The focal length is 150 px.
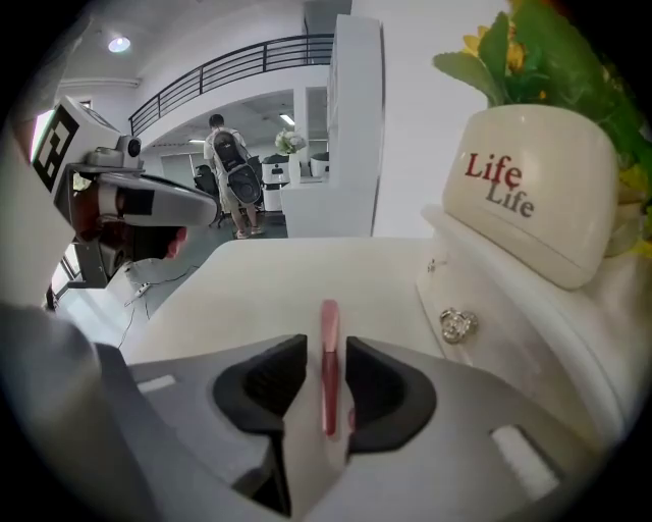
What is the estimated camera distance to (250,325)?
129 mm

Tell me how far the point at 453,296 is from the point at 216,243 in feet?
9.484

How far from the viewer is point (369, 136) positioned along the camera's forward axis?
735mm

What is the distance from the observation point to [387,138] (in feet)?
2.227

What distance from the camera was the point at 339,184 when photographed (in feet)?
2.911

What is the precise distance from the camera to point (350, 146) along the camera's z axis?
76.8 centimetres

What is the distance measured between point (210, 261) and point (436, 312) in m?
0.307

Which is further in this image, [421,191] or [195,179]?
[195,179]

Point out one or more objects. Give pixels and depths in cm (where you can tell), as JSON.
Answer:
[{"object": "slim pink makeup stick", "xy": [327, 357], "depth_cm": 11.2}, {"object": "person", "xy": [216, 121]}, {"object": "crystal knob", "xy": [459, 325], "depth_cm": 8.6}]

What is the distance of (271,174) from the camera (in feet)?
7.068

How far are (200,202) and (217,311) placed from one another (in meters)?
0.110

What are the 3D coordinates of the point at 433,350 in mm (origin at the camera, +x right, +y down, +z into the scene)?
(88, 75, 102)

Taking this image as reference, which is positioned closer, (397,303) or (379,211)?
(397,303)

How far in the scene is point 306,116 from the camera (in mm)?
2387

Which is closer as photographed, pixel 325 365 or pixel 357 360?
pixel 357 360

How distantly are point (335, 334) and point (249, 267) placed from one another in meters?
0.152

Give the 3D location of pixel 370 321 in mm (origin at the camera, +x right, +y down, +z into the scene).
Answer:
(39, 57, 133)

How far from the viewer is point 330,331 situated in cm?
12.9
